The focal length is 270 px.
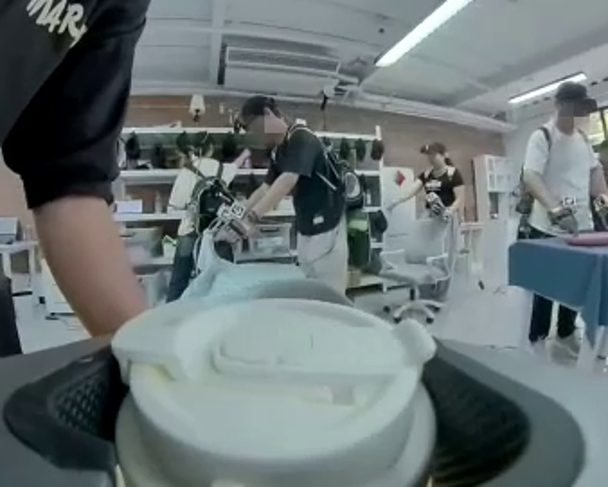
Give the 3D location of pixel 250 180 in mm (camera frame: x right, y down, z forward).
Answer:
(-546, -646, 2720)

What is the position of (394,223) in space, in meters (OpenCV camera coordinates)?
(1.127, -0.230, 3.320)

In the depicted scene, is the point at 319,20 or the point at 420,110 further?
the point at 420,110

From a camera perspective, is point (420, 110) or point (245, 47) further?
point (420, 110)

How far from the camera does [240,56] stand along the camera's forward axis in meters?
2.415

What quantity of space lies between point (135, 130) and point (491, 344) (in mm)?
3619

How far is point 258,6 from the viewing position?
75.87 inches

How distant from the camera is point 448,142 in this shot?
4.242 m

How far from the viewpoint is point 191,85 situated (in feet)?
9.506

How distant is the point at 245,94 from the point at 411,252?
2765 millimetres

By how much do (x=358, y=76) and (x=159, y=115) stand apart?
2.662m

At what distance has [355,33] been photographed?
2424 millimetres

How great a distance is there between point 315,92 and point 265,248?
222.6 centimetres

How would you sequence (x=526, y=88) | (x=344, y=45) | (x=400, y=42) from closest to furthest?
(x=400, y=42), (x=344, y=45), (x=526, y=88)

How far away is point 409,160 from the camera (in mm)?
4031

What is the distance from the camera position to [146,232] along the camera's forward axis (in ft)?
7.963

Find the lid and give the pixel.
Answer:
[268, 389]

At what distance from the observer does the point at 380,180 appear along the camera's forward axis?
10.592 ft
